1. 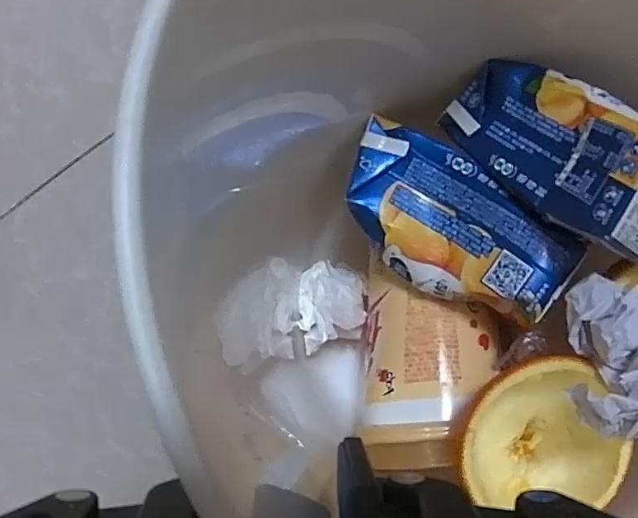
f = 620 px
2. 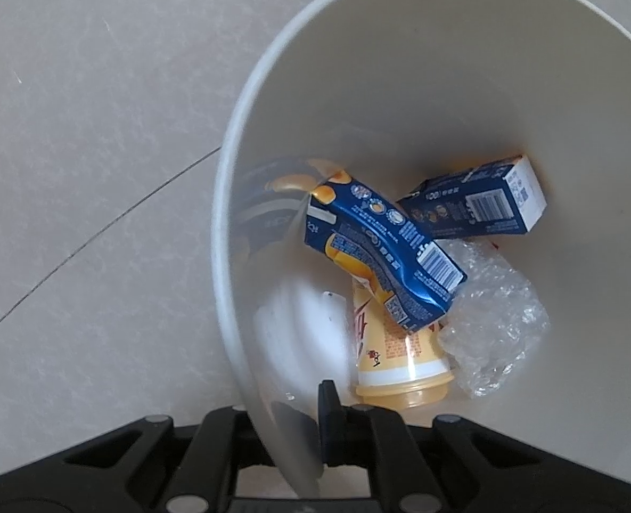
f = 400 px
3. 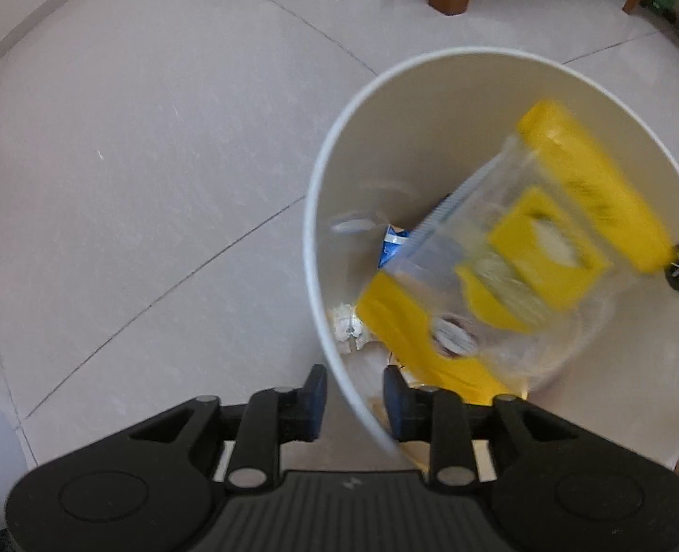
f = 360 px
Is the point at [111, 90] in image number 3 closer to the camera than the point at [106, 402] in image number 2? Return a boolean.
False

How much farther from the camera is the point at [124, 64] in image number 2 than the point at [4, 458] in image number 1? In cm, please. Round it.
8

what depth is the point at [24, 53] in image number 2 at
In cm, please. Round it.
41

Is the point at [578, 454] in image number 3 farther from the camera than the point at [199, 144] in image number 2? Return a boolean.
False

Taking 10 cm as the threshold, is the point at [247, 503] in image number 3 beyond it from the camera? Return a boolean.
False

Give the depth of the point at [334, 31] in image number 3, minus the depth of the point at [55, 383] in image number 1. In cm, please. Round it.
22

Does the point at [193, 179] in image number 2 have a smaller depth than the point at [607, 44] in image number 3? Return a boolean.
True

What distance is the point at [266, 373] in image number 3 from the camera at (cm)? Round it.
36

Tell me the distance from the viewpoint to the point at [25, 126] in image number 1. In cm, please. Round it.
36

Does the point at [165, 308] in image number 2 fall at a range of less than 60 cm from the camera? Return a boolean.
True

